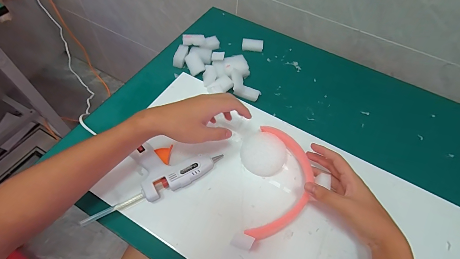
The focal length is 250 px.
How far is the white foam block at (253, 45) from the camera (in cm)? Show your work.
Endpoints: (241, 44), (263, 46)
Actual span ~ 5.4 cm
Span in pixels = sqrt((263 - 241)**2 + (46 - 44)**2) = 22 px
Depth = focal length * actual span / span in pixels = 250 * 5.4 / 22 = 61.4 cm
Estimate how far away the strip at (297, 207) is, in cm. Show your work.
Endpoints: (277, 128), (258, 240)
Actual span ~ 18.8 cm
Span in pixels = sqrt((277 - 258)**2 + (240 - 128)**2) = 114 px
Depth = focal length * actual span / span in pixels = 250 * 18.8 / 114 = 41.2 cm
